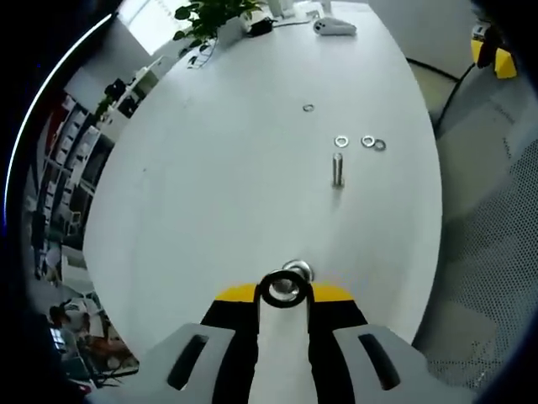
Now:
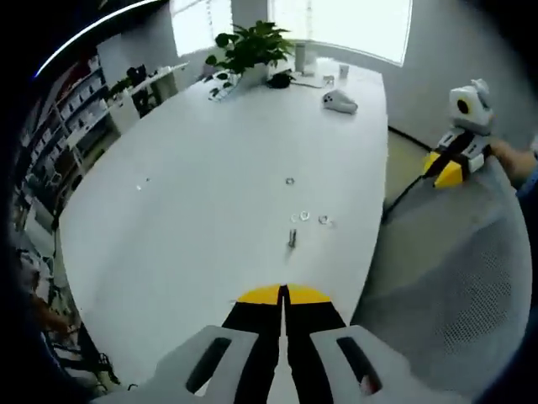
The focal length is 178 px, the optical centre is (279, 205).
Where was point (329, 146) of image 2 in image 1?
[341, 64]
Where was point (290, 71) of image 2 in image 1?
[268, 18]
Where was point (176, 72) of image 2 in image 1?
[154, 69]
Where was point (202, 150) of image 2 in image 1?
[195, 114]
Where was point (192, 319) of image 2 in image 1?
hidden
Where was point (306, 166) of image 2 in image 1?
[323, 88]
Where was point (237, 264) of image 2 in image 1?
[270, 230]
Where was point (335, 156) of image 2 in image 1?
[353, 72]
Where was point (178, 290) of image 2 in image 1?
[204, 285]
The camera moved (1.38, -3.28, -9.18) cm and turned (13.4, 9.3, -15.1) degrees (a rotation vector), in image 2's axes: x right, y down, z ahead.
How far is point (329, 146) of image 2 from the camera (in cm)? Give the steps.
In image 1: (341, 64)
Lens distortion: too large to triangulate
Depth ≈ 46.6 cm
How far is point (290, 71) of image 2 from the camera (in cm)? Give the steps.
In image 1: (268, 18)
Lens distortion: too large to triangulate
Depth ≈ 87.0 cm
